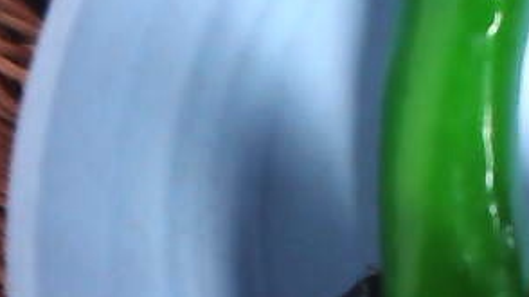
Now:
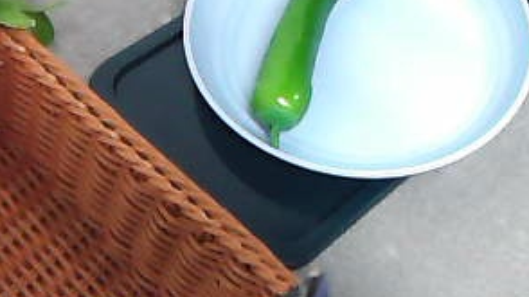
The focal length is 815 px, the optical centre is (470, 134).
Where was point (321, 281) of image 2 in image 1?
moved
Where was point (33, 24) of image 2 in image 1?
out of view
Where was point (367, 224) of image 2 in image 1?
hidden
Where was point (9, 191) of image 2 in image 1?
out of view
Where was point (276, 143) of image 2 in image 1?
out of view
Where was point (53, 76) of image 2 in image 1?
out of view
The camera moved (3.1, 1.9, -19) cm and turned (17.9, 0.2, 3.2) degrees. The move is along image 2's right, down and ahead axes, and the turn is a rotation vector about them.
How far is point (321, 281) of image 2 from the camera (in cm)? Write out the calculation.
In image 1: it moved, so can't triangulate
Estimated depth ≈ 11.5 cm
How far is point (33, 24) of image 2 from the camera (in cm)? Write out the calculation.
In image 1: out of view, so can't triangulate
Estimated depth ≈ 40.0 cm
